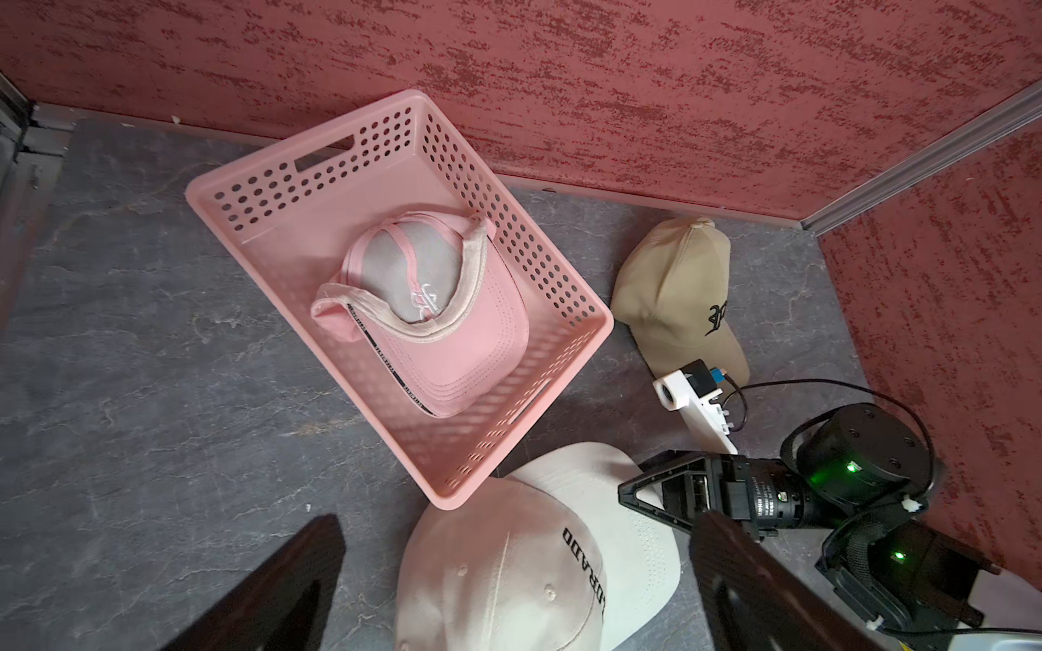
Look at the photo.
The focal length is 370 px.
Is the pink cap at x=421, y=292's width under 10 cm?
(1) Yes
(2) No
(2) No
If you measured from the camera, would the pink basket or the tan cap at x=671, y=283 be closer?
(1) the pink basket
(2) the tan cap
(1) the pink basket
